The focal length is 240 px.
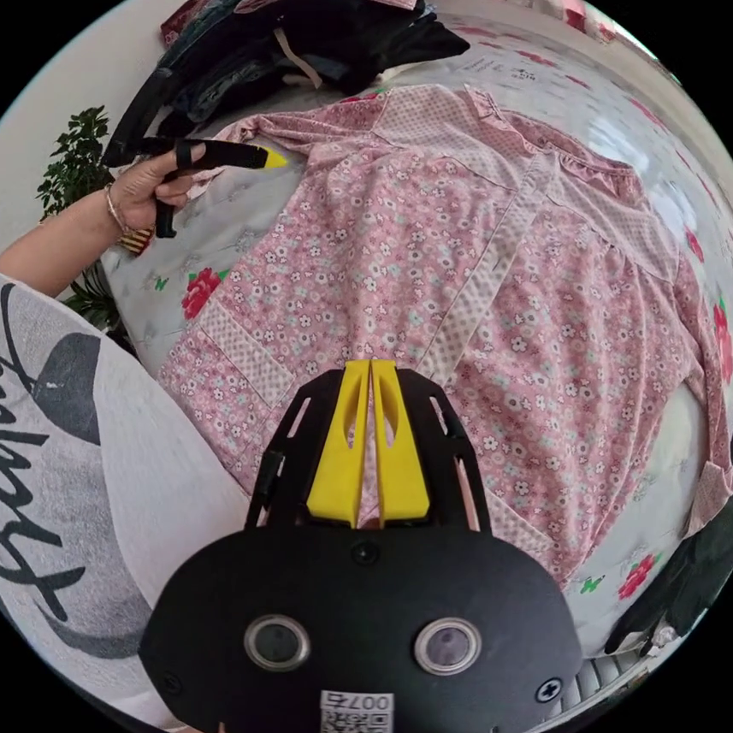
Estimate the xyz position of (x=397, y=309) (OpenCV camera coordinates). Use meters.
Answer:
(0.027, -0.049, 0.202)

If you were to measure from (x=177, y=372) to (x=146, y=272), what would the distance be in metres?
0.28

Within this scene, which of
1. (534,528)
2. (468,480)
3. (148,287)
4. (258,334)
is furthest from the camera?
(148,287)

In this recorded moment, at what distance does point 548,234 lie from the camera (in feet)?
0.56

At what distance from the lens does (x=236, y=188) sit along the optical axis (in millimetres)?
294

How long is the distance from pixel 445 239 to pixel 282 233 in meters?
0.18

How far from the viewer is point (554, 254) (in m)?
0.17

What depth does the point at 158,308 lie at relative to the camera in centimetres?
29.6

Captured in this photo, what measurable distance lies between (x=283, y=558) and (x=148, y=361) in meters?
0.42

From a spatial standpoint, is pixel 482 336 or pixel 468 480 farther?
pixel 482 336

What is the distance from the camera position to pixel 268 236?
247 mm

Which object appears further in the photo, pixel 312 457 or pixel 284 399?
pixel 284 399

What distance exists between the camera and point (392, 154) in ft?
0.70

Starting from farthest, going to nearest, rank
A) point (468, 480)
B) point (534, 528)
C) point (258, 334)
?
point (258, 334), point (534, 528), point (468, 480)

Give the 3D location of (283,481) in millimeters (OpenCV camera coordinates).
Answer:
(-24, 34, 64)

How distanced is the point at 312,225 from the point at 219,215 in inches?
7.82

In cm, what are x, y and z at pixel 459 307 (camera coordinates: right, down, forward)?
(7.6, -4.8, 18.5)

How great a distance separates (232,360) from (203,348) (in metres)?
0.05

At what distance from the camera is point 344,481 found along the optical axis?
2.58 inches

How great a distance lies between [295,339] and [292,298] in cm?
4.3

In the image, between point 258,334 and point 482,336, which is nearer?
point 482,336

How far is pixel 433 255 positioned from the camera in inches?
7.65

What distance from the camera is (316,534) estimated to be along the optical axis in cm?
4.7
